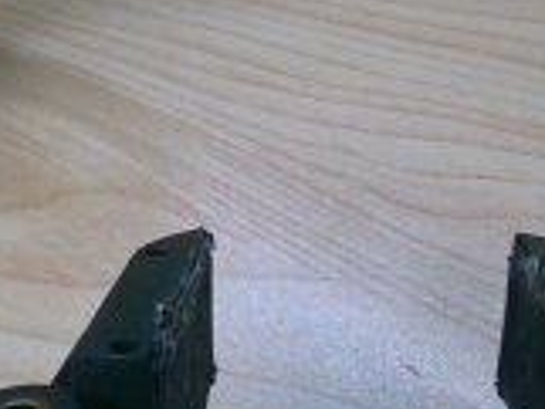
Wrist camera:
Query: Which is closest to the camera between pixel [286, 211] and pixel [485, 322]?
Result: pixel [485, 322]
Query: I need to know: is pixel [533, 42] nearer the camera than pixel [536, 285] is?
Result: no
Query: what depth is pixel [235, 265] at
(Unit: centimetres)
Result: 14.4
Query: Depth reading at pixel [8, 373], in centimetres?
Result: 13.6
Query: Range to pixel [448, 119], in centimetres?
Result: 15.8
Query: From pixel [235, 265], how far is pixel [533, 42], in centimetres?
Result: 8.6
